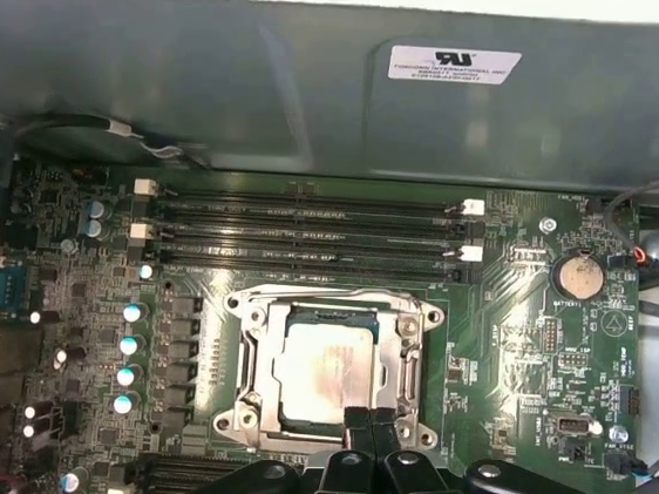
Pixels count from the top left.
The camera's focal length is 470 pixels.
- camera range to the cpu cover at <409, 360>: 20.9 cm.
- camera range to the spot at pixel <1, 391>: 20.5 cm.
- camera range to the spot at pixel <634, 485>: 20.6 cm.
